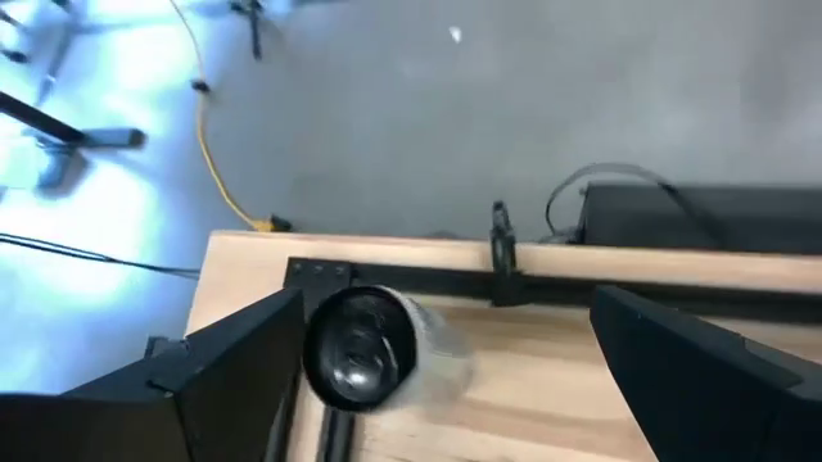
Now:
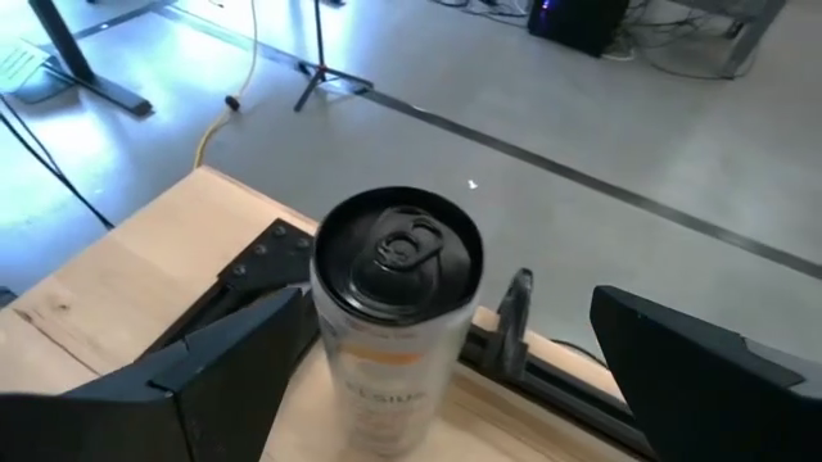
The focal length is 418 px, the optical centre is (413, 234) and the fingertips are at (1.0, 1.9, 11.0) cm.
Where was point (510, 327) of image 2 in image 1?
[503, 264]
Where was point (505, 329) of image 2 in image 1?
[499, 266]
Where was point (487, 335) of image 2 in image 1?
[487, 276]
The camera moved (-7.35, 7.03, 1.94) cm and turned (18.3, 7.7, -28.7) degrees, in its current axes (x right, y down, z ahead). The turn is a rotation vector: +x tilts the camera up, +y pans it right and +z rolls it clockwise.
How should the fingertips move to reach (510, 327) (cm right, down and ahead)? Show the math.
Match in image 1: (503, 264)
Lens distortion: small
Without the rotation = (503, 264) rotated by (-18.3, -7.7, 28.7) degrees = (391, 429)
Parallax in x = 391 − 510 = -119 px
Pixels from centre = 391 − 413 = -22 px
Depth = (focal length × move right − pixels from centre × move ahead) / parallax = (418 × (-7.35) − (-22) × 1.94) / (-119) = (-3072.3 − (-42.68)) / (-119) = -3029.62 / (-119) = 25.5 cm
Right of the camera = (x − centre x) × depth / focal length = (510 − 413) × 25.5 / 418 = 5.9 cm
Down from the camera = (y − centre y) × depth / focal length = (327 − 234) × 25.5 / 418 = 5.7 cm
From the fingertips = (right, down, depth) − fingertips = (5.9, 5.7, 25.5) − (1.0, 1.9, 11.0) = (4.9, 3.8, 14.5) cm
Is that point where the fingertips would close? no
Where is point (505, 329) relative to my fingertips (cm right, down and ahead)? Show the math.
Match in image 1: (499, 266)
Lens distortion: small
Without the rotation = (499, 266) rotated by (-18.3, -7.7, 28.7) degrees = (386, 429)
Parallax in x = 386 − 505 = -119 px
Pixels from centre = 386 − 413 = -27 px
Depth = (focal length × move right − pixels from centre × move ahead) / parallax = (418 × (-7.35) − (-27) × 1.94) / (-119) = (-3072.3 − (-52.38)) / (-119) = -3019.92 / (-119) = 25.4 cm
Right of the camera = (x − centre x) × depth / focal length = (505 − 413) × 25.4 / 418 = 5.6 cm
Down from the camera = (y − centre y) × depth / focal length = (329 − 234) × 25.4 / 418 = 5.8 cm
From the fingertips = (right, down, depth) − fingertips = (5.6, 5.8, 25.4) − (1.0, 1.9, 11.0) = (4.6, 3.9, 14.4) cm
Is that point where the fingertips would close? no
